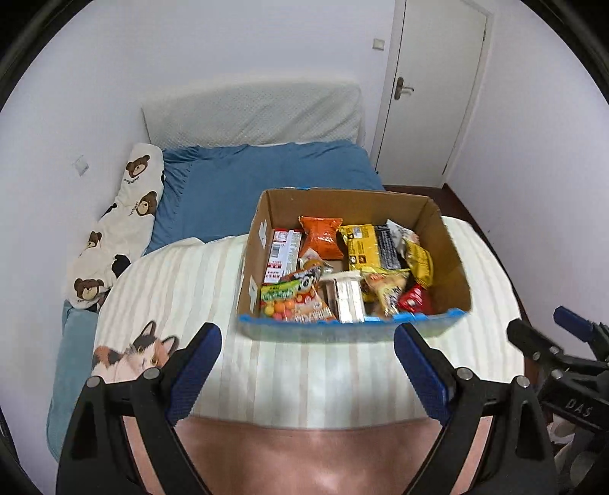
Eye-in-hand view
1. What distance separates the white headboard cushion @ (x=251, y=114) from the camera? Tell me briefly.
1.149 m.
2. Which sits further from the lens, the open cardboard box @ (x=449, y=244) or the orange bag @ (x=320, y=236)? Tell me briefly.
The orange bag.
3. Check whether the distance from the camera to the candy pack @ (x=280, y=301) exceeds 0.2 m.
yes
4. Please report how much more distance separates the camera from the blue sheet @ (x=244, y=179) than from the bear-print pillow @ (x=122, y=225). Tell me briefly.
Around 0.296 m, I think.
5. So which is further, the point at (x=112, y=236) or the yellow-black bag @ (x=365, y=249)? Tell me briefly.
The point at (x=112, y=236) is the more distant one.
